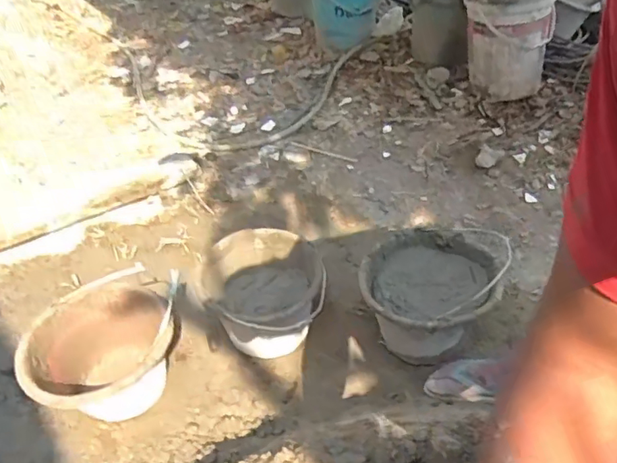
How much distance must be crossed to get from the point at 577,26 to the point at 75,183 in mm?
2013

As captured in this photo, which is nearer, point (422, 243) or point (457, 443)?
point (457, 443)

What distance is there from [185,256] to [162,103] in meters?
1.007

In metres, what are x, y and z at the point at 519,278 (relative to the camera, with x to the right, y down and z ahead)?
(0.574, 0.127, 1.373)

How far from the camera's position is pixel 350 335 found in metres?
1.290

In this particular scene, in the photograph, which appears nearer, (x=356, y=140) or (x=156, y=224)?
(x=156, y=224)

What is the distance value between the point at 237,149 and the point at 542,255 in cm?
116.3

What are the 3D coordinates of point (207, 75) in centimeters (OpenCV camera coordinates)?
(-43.2, -68.1, 247.4)

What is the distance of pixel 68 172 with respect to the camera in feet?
6.679

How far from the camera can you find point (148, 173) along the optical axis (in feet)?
6.147

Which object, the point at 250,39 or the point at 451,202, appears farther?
the point at 250,39

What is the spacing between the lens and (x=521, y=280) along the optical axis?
136.6 centimetres

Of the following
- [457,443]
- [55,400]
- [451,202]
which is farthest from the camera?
[451,202]

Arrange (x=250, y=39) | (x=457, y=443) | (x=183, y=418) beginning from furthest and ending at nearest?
(x=250, y=39) > (x=183, y=418) > (x=457, y=443)

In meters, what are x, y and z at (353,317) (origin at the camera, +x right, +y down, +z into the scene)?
(0.116, 0.218, 1.317)

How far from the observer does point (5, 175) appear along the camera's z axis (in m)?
2.060

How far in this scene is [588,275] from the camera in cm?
27.0

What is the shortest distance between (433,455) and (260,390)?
53.6cm

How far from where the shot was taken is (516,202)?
5.310 feet

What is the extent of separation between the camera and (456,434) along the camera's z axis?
30.48 inches

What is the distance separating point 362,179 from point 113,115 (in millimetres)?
1135

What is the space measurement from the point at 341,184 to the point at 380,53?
2.911ft

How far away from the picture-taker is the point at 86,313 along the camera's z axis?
49.34 inches
